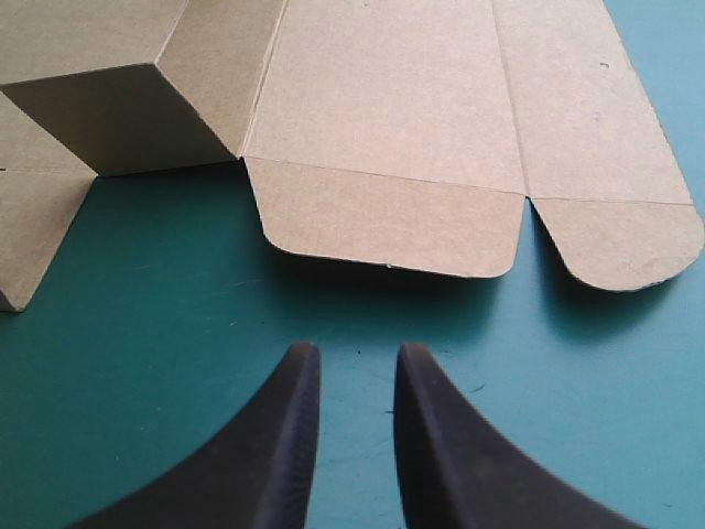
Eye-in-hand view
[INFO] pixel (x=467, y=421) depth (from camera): 0.087 metres
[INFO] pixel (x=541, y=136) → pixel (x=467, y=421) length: 0.337 metres
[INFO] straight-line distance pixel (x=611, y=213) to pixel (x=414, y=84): 0.177 metres
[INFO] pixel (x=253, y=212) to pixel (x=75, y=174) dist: 0.123 metres
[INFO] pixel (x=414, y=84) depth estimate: 0.427 metres
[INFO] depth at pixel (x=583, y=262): 0.304 metres
